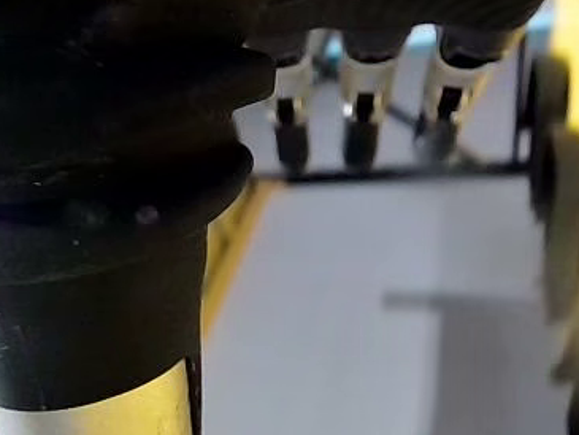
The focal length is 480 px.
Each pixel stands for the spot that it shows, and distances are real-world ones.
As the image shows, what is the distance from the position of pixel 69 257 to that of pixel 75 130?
1.3 cm

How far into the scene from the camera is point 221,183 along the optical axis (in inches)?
2.50

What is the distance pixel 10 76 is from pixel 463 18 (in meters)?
0.075

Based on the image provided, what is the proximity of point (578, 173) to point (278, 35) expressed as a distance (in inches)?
20.10

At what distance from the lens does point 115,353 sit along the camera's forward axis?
0.201 feet

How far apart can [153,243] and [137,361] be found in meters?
0.018

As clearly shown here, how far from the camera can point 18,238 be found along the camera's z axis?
5.0cm

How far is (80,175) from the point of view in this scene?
0.173 ft

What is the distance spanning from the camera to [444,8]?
8.3 centimetres

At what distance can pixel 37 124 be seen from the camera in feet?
0.157

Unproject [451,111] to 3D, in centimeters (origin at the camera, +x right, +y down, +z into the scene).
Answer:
(4.9, -3.2, 14.4)

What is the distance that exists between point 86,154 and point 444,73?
10.7cm

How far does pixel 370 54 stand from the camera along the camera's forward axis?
12.8 cm

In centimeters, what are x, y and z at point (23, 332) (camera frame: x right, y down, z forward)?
(-3.1, 1.4, 5.7)

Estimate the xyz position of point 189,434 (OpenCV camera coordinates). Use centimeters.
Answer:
(-1.6, 3.4, 7.6)

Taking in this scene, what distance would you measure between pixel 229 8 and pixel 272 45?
49mm

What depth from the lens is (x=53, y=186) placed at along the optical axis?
5.2 cm

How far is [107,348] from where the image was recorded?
61 millimetres
